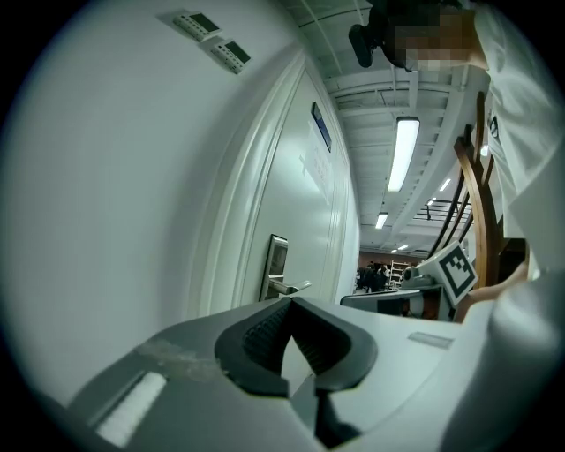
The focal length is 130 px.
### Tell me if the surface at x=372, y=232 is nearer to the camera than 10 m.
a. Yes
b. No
a

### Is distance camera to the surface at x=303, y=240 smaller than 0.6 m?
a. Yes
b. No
a

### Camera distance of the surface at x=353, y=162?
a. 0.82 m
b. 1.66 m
b

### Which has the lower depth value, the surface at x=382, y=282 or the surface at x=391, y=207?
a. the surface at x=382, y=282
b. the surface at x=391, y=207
b

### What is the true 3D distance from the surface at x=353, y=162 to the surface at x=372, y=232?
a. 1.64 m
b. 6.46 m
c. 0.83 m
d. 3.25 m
d

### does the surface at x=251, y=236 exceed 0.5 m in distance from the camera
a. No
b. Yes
a

